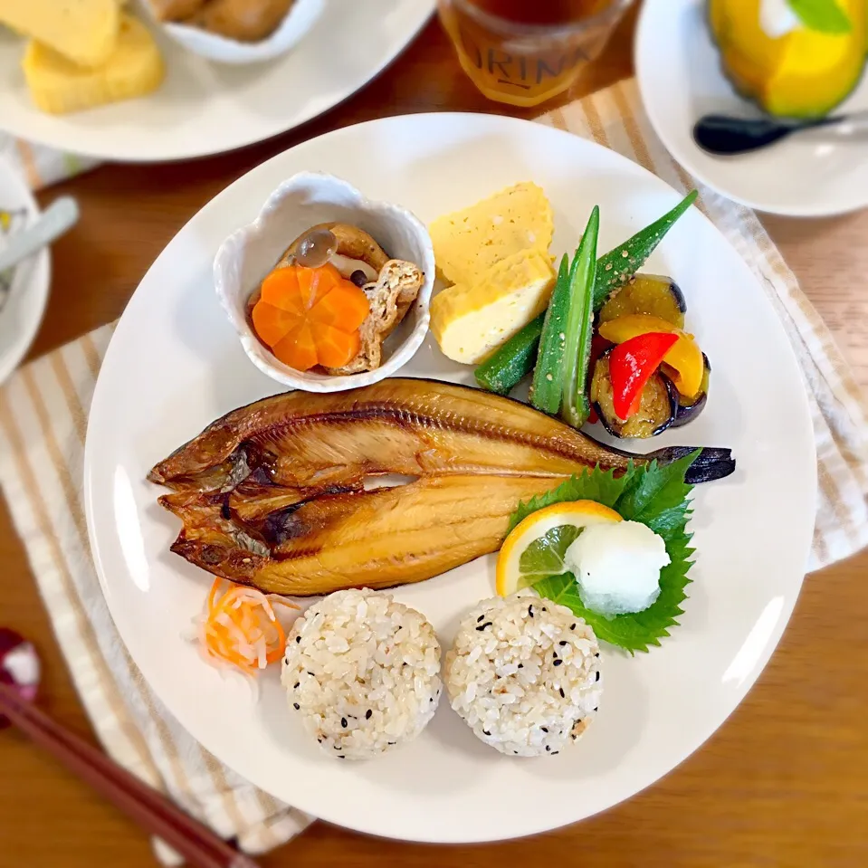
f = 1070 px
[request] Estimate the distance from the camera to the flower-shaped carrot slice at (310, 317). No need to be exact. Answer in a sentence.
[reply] Seen from the camera, the flower-shaped carrot slice at (310, 317) lies at a depth of 39 cm.
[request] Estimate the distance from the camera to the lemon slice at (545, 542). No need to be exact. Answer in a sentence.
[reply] Seen from the camera, the lemon slice at (545, 542) lies at a depth of 41 cm.
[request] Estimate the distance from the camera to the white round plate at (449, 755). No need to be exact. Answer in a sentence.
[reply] Seen from the camera, the white round plate at (449, 755) lies at a depth of 40 cm.
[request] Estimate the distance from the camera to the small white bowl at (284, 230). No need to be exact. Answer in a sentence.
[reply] Seen from the camera, the small white bowl at (284, 230) lies at a depth of 41 cm.
